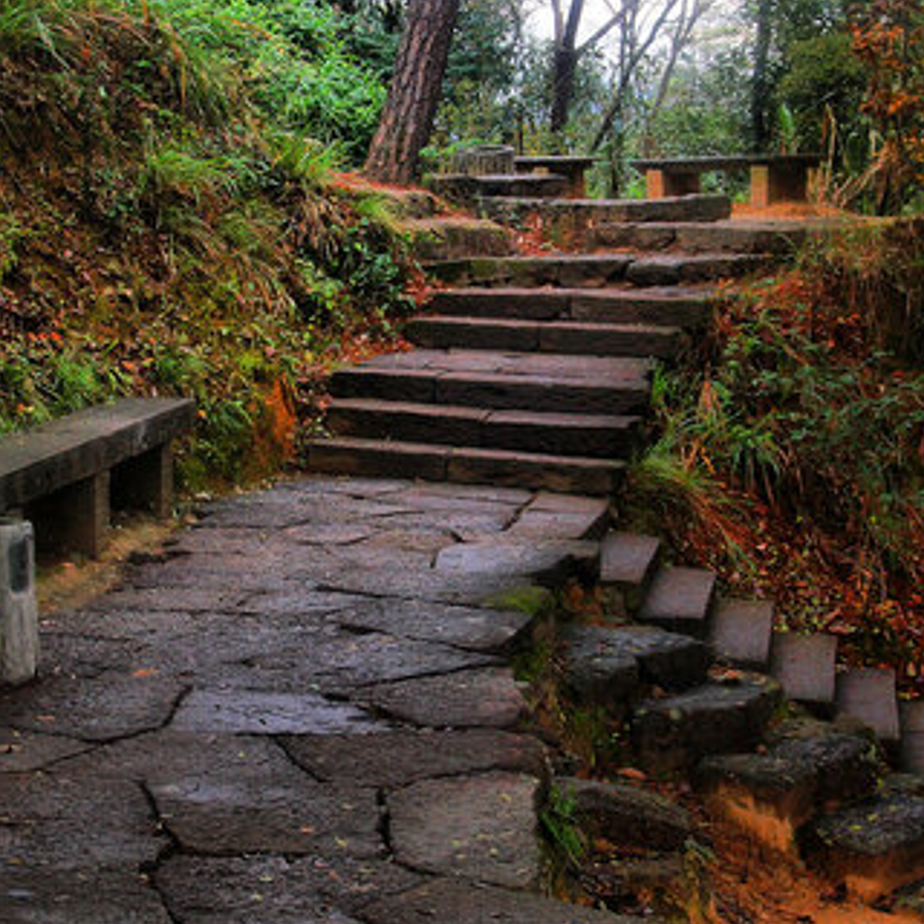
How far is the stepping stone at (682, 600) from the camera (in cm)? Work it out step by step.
Edges: (645, 591), (713, 609)
Physical size ≈ 29.8 cm
Size in the image = √((713 - 645)² + (609 - 591)²) = 70 px
Focal length ≈ 1370 px
Distance from the camera = focal length · physical size / size in the image = 1370 · 29.8 / 70 = 583.2 cm
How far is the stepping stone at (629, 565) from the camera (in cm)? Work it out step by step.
Edges: (629, 531), (629, 609)
Physical size ≈ 33.5 cm
Size in the image = 609 - 531 = 78 px
Distance from the camera = focal length · physical size / size in the image = 1370 · 33.5 / 78 = 588.4 cm
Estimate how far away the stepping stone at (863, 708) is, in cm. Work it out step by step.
Edges: (890, 670), (890, 748)
Physical size ≈ 34.1 cm
Size in the image = 748 - 670 = 78 px
Distance from the camera = focal length · physical size / size in the image = 1370 · 34.1 / 78 = 598.9 cm
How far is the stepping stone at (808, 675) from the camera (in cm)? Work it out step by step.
Edges: (815, 633), (815, 708)
Physical size ≈ 32.3 cm
Size in the image = 708 - 633 = 75 px
Distance from the camera = focal length · physical size / size in the image = 1370 · 32.3 / 75 = 590.0 cm
